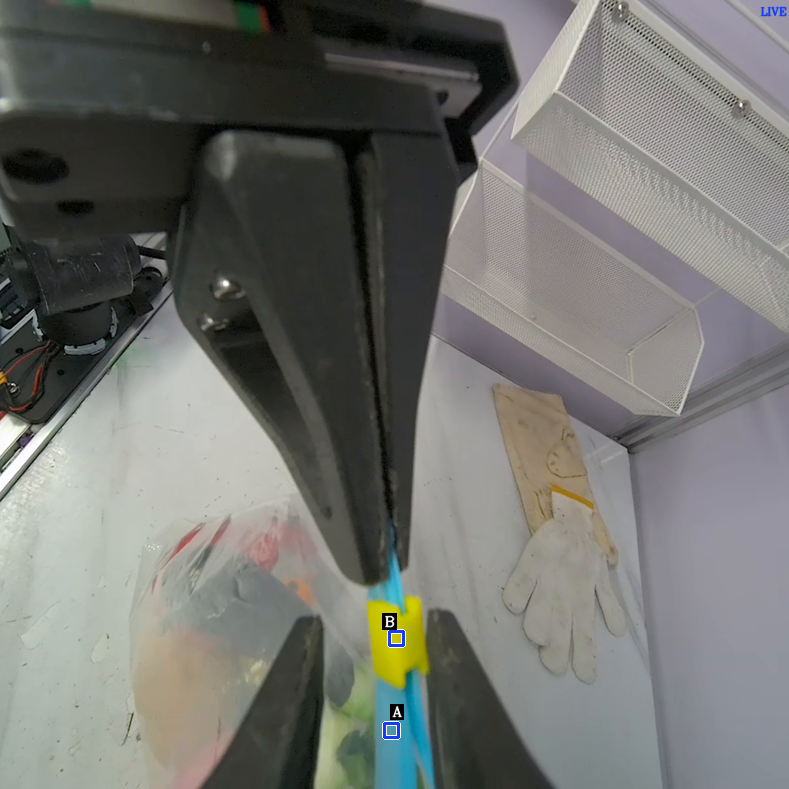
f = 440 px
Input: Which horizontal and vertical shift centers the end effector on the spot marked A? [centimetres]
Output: 0.5 centimetres right; 0.5 centimetres down.
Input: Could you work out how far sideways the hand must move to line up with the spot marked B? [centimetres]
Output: 0.6 centimetres right.
